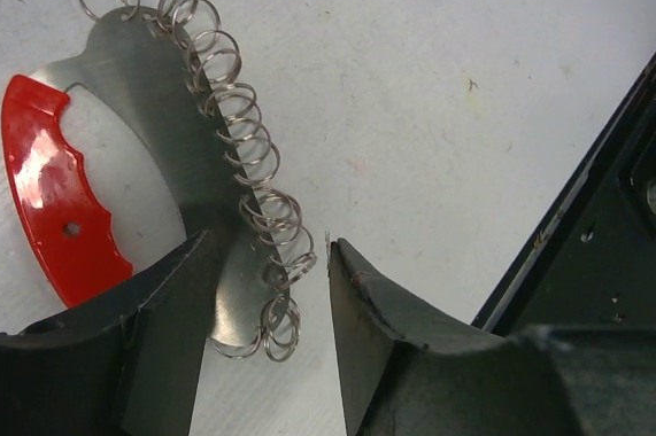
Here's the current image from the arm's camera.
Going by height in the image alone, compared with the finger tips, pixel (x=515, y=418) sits lower.
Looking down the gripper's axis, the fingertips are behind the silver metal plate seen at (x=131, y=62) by 75 mm.
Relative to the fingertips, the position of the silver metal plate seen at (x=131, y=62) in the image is higher.
